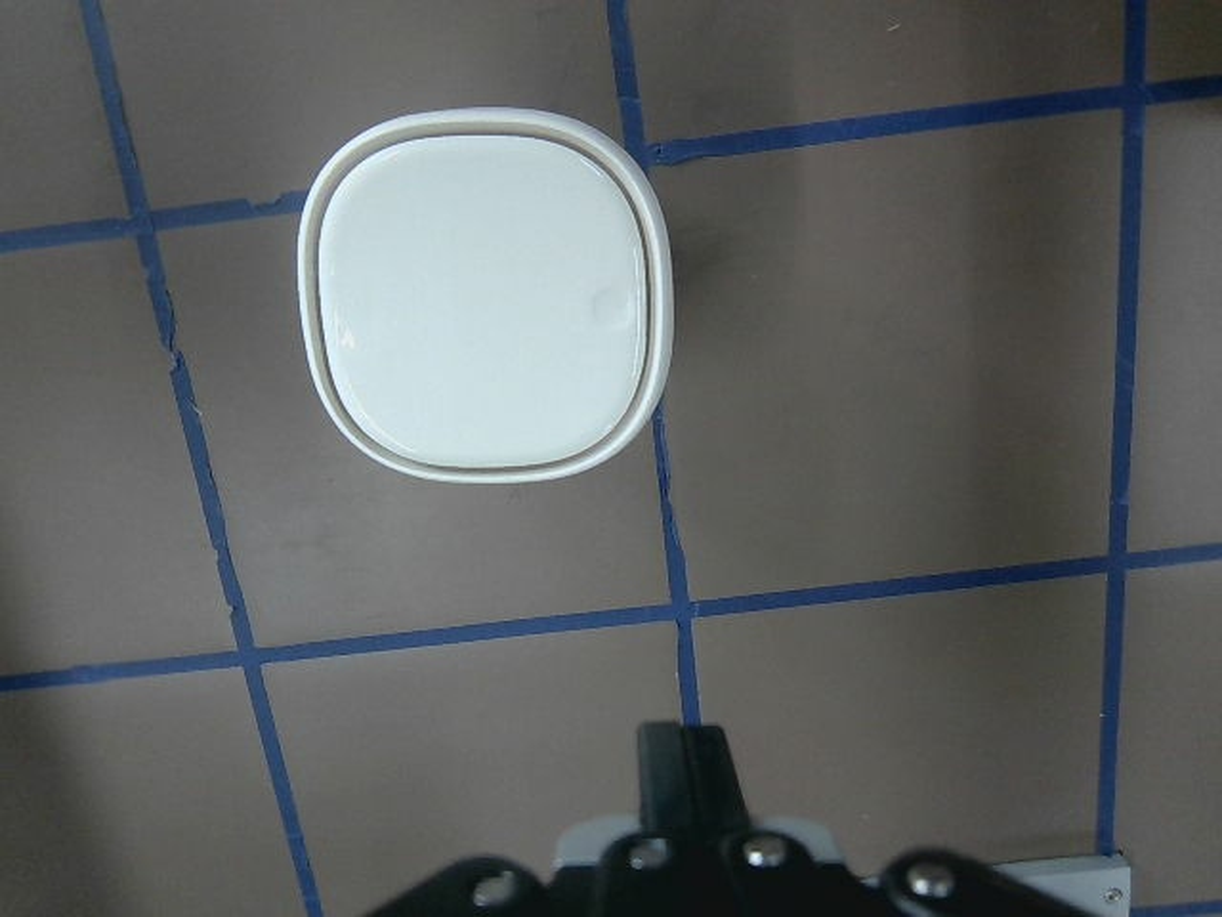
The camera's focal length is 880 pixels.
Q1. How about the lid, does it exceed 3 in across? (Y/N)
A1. Y.

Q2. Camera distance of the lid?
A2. About 11.9 in.

